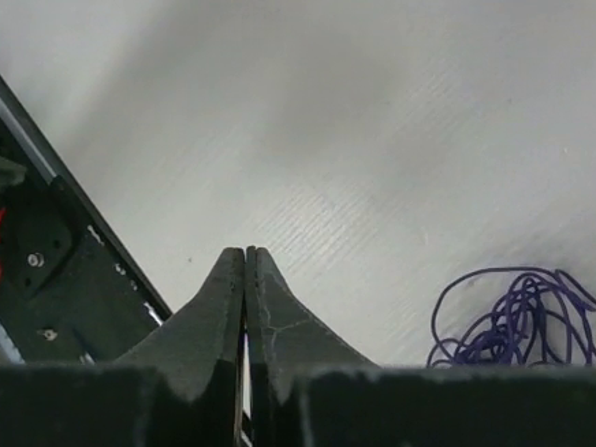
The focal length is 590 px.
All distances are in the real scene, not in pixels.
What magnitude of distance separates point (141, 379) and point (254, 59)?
0.330m

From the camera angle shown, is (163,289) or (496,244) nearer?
(496,244)

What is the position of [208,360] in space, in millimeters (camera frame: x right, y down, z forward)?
(-12, 18, 80)

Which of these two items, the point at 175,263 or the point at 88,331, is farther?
the point at 88,331

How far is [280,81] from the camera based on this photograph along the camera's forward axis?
34.0cm

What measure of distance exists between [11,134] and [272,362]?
409 mm

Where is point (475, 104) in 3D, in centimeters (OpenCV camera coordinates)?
(8.8, -6.0, 30.0)

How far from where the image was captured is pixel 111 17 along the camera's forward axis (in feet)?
1.273

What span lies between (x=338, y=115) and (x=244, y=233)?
0.292ft

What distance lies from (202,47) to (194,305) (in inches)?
11.36

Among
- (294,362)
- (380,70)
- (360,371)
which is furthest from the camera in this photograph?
(380,70)

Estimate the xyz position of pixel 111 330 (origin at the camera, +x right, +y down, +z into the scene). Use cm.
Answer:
(-12.6, 7.2, 39.2)

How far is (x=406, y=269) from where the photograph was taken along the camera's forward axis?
316 millimetres

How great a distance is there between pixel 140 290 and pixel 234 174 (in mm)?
103

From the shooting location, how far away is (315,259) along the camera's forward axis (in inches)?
13.21

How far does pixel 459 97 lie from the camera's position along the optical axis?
302mm

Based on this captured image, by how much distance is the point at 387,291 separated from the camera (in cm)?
32.0

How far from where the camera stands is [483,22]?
0.973ft

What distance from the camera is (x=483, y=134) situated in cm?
29.9

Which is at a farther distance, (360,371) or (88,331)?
(88,331)

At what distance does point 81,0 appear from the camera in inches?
15.67

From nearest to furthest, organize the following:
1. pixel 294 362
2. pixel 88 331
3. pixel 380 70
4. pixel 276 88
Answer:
pixel 294 362 < pixel 380 70 < pixel 276 88 < pixel 88 331

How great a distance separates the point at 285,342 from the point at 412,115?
244 millimetres
